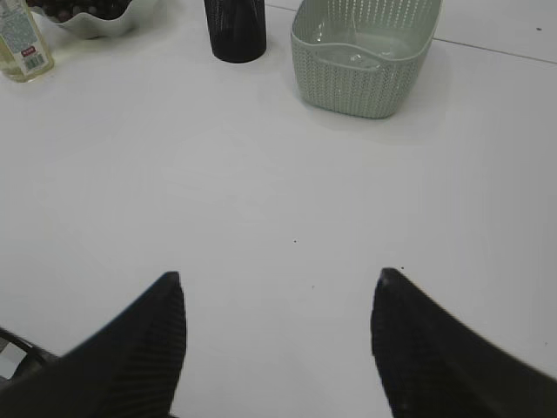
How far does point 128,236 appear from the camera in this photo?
1.366ft

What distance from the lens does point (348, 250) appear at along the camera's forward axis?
15.80 inches

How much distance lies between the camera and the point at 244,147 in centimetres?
49.1

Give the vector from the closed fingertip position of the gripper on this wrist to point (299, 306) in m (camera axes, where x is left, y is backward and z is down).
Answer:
(-0.018, -0.246, 0.073)

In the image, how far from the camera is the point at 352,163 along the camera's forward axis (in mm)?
472

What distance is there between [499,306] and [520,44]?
1.370ft

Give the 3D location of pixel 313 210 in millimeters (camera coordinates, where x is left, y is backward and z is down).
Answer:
(-34, -432, 18)

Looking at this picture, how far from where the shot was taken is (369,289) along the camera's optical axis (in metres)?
0.376

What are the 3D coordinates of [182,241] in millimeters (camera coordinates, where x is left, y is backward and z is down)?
(94, -411, 47)

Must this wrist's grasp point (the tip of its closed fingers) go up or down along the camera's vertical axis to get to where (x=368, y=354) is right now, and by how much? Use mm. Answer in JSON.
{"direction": "down", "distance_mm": 103}

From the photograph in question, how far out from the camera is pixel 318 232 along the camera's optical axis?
41.5 centimetres

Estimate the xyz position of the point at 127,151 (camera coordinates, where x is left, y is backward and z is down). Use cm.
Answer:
(17.5, -49.0, -4.7)

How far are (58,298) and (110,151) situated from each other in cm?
17.9

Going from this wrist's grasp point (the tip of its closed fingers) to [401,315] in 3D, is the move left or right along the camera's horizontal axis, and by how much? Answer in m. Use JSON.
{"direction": "right", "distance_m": 0.028}

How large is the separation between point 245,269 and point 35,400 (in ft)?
1.078

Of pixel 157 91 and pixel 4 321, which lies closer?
pixel 4 321

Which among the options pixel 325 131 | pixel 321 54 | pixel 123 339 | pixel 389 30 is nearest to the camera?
pixel 123 339

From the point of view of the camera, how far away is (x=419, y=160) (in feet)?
1.553

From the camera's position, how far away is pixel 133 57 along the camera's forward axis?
2.004ft

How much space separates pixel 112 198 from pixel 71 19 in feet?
0.969

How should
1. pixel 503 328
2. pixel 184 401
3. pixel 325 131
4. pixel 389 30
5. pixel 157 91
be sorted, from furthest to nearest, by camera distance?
1. pixel 389 30
2. pixel 157 91
3. pixel 325 131
4. pixel 503 328
5. pixel 184 401

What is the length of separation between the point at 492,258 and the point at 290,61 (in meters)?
0.365

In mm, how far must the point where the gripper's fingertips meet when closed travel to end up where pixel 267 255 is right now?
281

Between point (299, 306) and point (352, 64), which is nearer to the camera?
point (299, 306)

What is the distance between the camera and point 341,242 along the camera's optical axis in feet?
1.336

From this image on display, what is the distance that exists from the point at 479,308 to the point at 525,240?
0.299ft

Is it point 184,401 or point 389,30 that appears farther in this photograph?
point 389,30
